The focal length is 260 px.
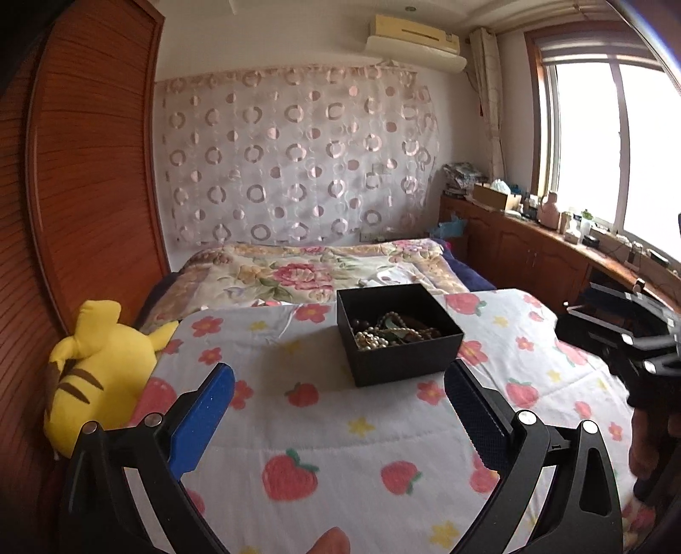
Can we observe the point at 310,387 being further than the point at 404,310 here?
No

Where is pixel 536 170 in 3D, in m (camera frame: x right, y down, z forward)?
(1.482, -0.902, 1.413)

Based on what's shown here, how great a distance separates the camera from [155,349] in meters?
0.539

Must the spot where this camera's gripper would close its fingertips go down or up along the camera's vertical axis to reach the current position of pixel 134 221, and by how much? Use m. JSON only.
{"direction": "up", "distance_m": 0.314}

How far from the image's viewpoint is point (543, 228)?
1.233 meters

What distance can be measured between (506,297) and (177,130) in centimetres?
229.0

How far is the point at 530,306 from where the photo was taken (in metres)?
0.417

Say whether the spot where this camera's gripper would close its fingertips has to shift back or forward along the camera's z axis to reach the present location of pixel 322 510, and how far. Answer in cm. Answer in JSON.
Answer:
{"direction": "forward", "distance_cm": 2.3}

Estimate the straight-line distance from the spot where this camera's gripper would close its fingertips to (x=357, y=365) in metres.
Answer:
0.138

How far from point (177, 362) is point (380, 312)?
29.7 cm

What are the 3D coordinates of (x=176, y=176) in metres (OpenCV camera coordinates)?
(-1.307, -0.904, 1.650)

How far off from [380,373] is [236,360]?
180 millimetres

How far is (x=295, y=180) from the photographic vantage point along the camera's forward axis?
1.888 metres

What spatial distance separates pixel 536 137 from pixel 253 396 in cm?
226.8

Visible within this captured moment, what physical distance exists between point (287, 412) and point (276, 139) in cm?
197.8

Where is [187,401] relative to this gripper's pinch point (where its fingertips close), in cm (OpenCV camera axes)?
(-5.4, 0.4, -5.6)

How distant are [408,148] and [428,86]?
64.6cm

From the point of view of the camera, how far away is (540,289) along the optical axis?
1195mm

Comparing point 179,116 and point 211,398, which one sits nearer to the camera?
point 211,398

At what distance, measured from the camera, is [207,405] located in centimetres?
8.1

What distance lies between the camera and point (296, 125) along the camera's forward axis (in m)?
1.684

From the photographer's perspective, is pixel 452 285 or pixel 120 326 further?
pixel 452 285

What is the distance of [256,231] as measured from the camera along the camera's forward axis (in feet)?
6.604

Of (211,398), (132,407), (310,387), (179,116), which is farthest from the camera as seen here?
(179,116)

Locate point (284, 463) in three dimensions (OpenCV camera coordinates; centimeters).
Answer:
(-4.9, 15.4, 19.2)

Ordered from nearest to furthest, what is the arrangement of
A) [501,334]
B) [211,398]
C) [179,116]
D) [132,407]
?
1. [211,398]
2. [501,334]
3. [132,407]
4. [179,116]

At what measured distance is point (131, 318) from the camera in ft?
2.511
